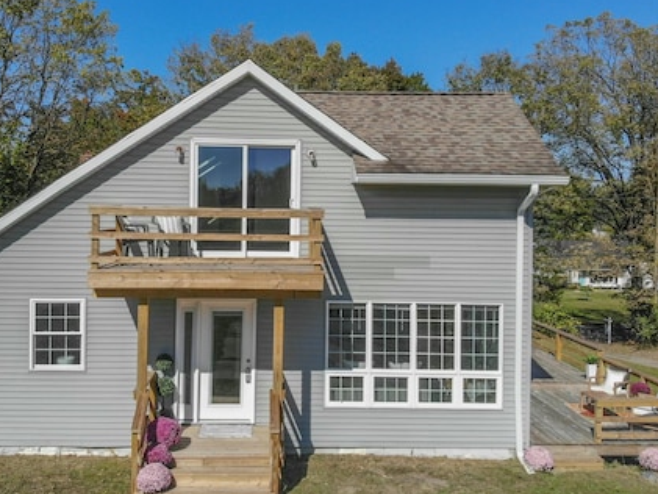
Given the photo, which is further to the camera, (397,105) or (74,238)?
(397,105)

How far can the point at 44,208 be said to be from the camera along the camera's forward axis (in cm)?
1026

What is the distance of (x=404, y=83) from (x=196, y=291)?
34527mm

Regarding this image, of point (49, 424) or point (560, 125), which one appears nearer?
point (49, 424)

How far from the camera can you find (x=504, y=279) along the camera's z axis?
36.5 feet

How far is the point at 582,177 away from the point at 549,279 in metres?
5.92

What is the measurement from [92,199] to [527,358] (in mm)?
8346

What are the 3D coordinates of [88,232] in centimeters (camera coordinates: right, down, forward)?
(-432, -27, 1039)

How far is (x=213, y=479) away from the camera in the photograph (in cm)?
903

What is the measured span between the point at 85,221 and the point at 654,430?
425 inches

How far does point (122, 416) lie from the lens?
1048cm

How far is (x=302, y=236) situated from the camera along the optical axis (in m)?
9.65

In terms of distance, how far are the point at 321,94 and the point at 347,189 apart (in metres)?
3.63

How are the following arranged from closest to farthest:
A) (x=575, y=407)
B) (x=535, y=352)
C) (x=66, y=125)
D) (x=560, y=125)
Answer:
(x=575, y=407)
(x=535, y=352)
(x=66, y=125)
(x=560, y=125)

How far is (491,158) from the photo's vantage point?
36.2 ft

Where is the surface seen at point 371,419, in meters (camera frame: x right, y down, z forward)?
(0.74, 3.11, 10.94)

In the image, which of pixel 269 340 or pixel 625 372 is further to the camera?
pixel 625 372

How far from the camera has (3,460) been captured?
33.0ft

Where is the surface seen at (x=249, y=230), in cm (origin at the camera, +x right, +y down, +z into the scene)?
(-147, -31, 1083)

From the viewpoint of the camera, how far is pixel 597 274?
27.0 metres

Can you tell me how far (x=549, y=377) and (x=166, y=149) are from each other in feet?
36.3

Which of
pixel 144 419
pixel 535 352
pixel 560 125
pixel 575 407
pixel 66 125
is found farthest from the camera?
pixel 560 125

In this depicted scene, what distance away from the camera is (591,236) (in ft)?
104
